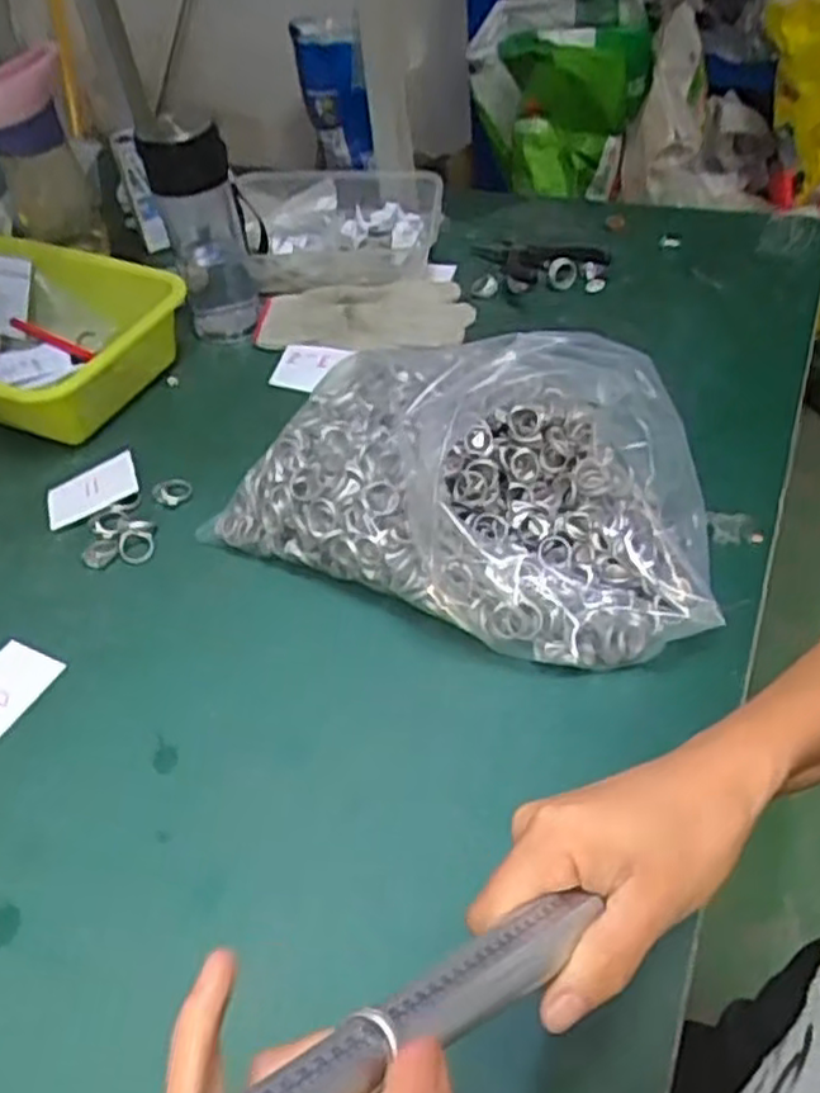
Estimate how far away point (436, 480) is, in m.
0.524
